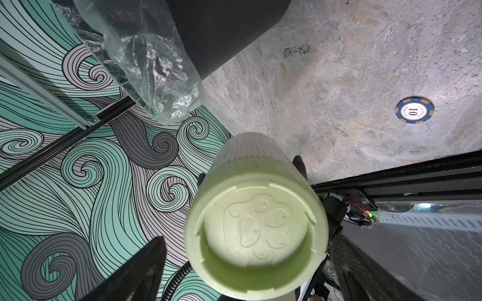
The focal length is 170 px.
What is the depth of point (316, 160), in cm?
44.5
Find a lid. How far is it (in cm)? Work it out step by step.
Position in the image: (256, 229)
Edge pixels: (191, 207), (324, 253)
Apparent size = sqrt((324 - 191)^2 + (253 - 207)^2) = 141 px
Physical size: about 7.4 cm
Depth = focal length * physical size / apparent size = 170 * 7.4 / 141 = 8.9 cm
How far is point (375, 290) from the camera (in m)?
0.064
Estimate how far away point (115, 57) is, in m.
0.116
